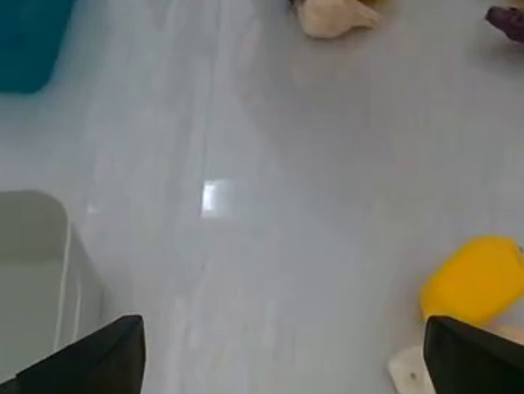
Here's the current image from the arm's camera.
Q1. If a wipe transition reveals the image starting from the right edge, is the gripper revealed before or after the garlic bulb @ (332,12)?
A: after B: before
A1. A

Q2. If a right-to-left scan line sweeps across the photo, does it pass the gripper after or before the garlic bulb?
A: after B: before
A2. A

